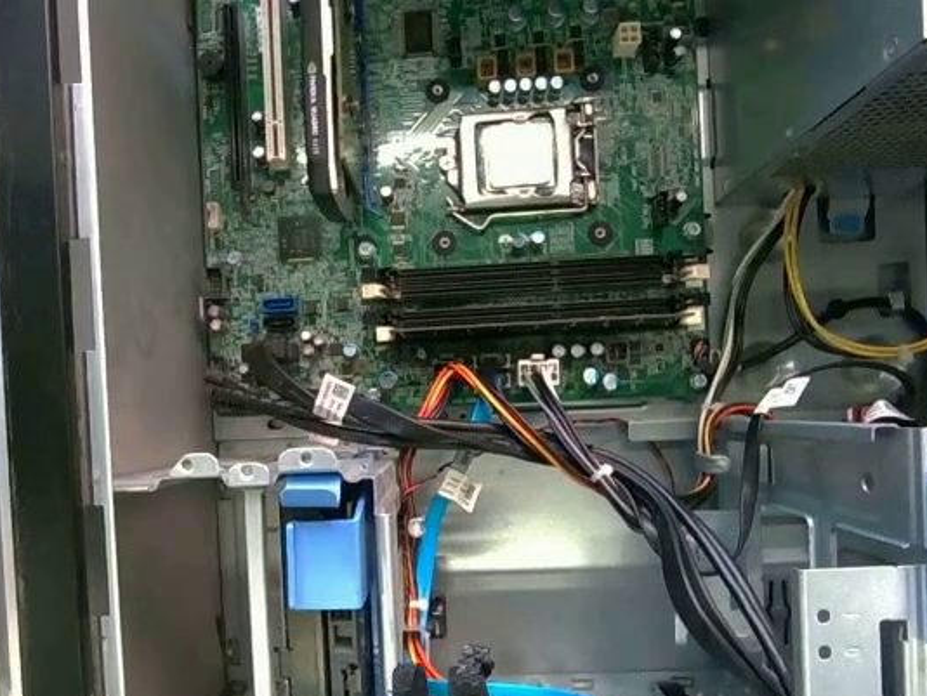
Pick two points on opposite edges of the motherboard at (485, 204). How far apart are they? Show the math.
Real size: about 24.3 cm
Edges: (205, 204), (702, 204)
Size in pixels = 702 - 205 = 497 px
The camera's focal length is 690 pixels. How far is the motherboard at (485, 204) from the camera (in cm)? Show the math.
Distance = focal length * real size / size in pixels = 690 * 24.3 / 497 = 33.7 cm
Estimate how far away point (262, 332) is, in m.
0.344
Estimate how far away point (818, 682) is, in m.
0.188
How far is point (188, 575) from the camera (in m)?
0.313
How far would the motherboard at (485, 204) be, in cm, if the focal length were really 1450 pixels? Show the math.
Distance = focal length * real size / size in pixels = 1450 * 24.3 / 497 = 70.9 cm
